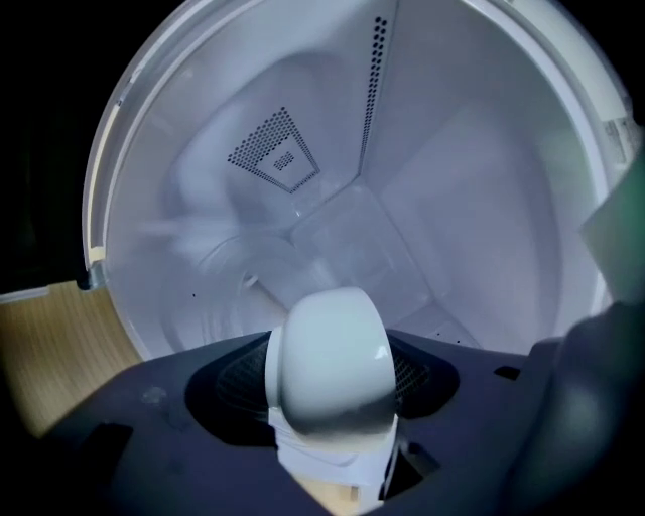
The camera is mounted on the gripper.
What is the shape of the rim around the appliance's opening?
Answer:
The rim is round, like a large circle.
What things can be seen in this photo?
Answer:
White dish, gripper, perforated appliance drum, wooden surface
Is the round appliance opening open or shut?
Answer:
Open
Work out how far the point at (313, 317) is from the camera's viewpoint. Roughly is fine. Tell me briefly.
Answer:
7 cm, roughly.
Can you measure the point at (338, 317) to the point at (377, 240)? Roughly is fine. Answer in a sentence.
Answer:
It comes to 22 cm.
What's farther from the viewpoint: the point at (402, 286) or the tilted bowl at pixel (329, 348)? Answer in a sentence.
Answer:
I think the point at (402, 286).
